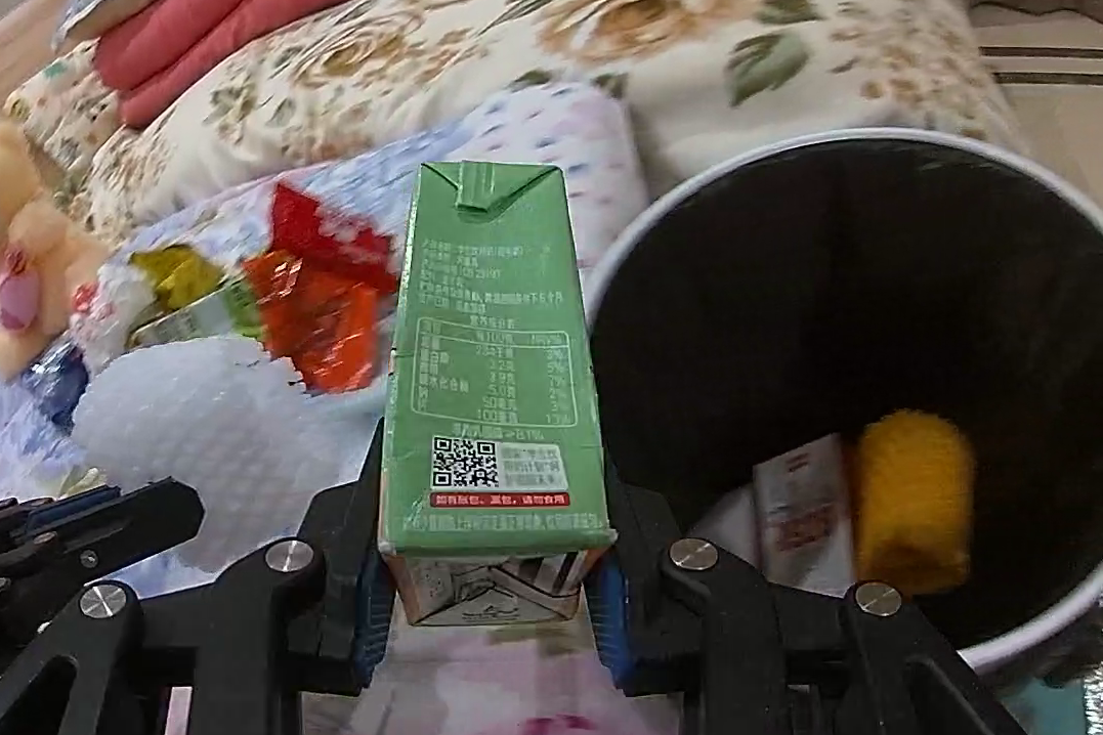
In the real world, how wide is the green packet at x=490, y=474? Roughly is fine.
=> 33 mm
How far off is the green packet at x=490, y=474 from whoever took this picture? Roughly is fine.
=> 87 mm
